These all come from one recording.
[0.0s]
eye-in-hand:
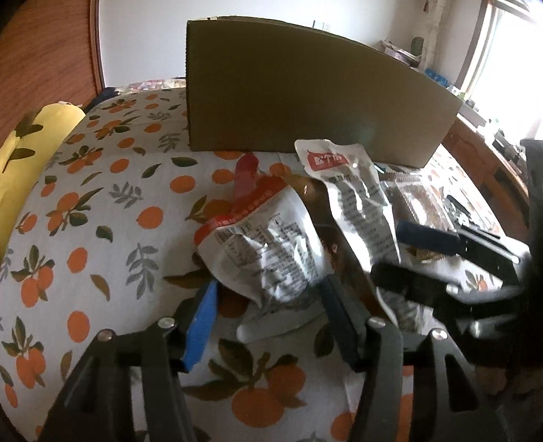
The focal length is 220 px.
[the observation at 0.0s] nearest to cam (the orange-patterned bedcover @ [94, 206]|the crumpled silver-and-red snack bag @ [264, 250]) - the crumpled silver-and-red snack bag
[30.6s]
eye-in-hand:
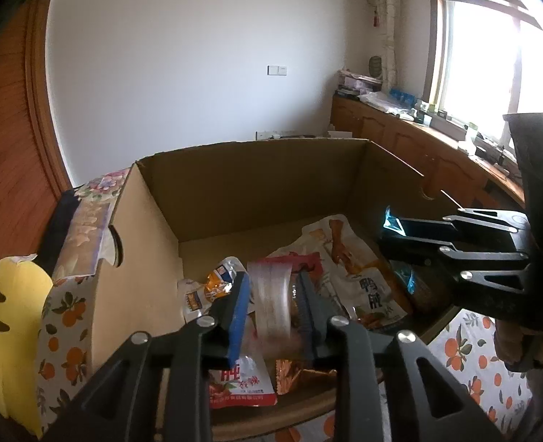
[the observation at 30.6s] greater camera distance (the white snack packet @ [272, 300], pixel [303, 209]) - pixel [303, 209]
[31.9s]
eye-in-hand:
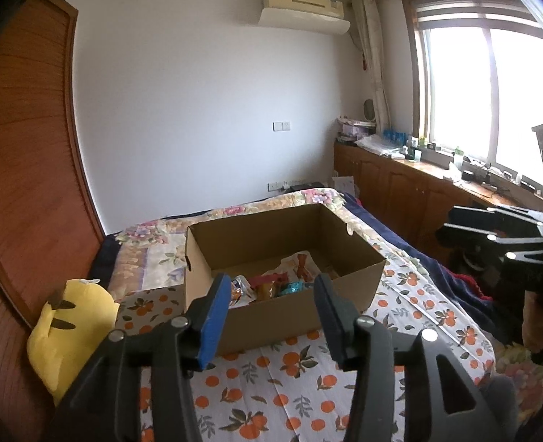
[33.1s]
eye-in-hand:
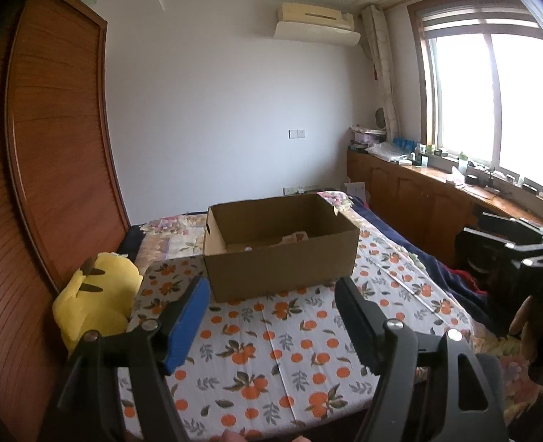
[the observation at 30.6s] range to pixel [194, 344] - 6.3 cm
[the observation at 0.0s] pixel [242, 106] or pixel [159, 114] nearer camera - pixel [242, 106]
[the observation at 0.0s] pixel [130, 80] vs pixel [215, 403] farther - pixel [130, 80]
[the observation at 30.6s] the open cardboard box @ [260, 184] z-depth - 26.6 cm
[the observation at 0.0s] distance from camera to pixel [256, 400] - 8.7 cm
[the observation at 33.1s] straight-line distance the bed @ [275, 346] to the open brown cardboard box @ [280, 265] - 15.0 cm
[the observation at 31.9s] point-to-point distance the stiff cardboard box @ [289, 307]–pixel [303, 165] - 207.6 cm
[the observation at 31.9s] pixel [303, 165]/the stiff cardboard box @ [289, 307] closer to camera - the stiff cardboard box @ [289, 307]
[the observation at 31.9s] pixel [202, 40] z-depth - 137.2 cm
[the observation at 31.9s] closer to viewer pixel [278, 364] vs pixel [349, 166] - pixel [278, 364]
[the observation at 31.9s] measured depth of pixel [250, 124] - 187.3 cm
